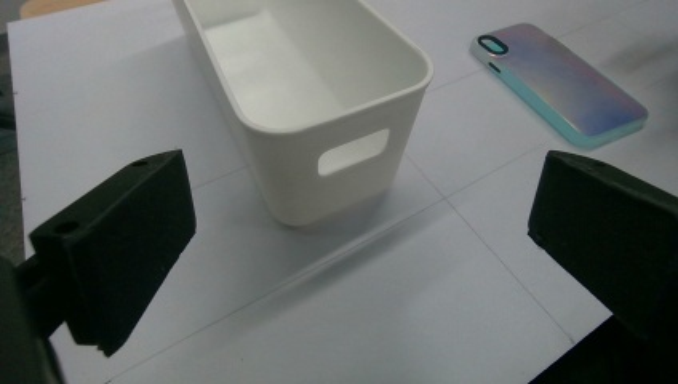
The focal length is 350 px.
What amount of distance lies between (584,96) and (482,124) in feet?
0.294

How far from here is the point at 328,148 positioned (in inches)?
6.31

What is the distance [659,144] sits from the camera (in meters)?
0.268

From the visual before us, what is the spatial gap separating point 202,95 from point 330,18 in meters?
0.128

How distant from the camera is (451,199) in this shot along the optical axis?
0.238 metres

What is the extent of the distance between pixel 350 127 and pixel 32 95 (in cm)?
30.2

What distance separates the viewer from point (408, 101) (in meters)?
0.162

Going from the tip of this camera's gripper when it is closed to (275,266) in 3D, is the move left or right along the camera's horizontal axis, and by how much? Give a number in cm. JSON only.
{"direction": "left", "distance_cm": 4.3}

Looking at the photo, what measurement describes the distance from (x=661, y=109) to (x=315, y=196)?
0.309 meters

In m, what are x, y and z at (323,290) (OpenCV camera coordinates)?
(-0.009, 0.057, 0.201)

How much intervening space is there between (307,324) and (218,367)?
5.0cm

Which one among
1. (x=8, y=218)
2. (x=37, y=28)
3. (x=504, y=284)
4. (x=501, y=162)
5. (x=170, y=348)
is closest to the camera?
(x=170, y=348)

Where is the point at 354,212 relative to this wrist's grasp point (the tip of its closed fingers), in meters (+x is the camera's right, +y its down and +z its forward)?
(0.005, 0.018, 0.123)

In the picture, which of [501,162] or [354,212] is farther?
[501,162]

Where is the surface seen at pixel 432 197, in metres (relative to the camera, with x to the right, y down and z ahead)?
(0.064, 0.004, 0.238)

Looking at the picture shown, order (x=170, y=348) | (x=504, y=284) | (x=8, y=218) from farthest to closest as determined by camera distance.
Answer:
(x=8, y=218)
(x=504, y=284)
(x=170, y=348)

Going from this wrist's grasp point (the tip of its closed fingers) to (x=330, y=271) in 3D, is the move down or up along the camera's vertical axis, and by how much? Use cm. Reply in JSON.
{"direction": "down", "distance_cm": 5.2}

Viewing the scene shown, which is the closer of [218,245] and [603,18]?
[218,245]

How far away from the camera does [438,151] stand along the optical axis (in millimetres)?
262

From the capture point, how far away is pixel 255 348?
18.2 centimetres

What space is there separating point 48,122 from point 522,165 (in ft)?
1.210

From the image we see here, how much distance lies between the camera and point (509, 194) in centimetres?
24.0

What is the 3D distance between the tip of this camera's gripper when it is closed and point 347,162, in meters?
0.077

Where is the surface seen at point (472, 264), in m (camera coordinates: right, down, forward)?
(0.081, 0.044, 0.211)

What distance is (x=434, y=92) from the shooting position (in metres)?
0.300

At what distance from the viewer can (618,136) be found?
0.268 meters

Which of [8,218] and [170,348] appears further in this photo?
[8,218]
